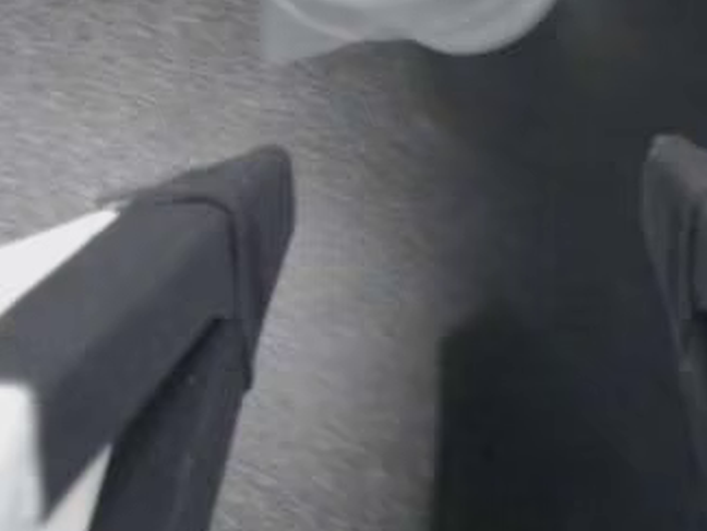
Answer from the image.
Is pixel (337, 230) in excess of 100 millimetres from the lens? Yep
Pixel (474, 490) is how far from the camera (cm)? 15.3 centimetres
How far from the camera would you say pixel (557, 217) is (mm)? 159 millimetres
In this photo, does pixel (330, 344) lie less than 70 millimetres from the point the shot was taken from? Nope
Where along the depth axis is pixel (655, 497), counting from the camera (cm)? 14.5 centimetres
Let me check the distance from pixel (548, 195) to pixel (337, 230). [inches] 1.0 inches
